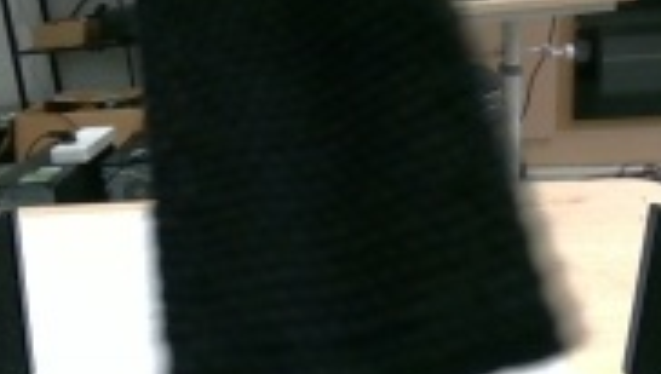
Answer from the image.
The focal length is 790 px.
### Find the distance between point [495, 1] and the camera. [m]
1.504 metres.

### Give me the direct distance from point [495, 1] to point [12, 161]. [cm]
238.9 centimetres.

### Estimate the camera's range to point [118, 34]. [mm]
2998 millimetres.

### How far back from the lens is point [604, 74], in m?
2.595 metres.

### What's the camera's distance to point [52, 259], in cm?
40.8 centimetres.

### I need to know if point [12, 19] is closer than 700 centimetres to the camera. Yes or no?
Yes.

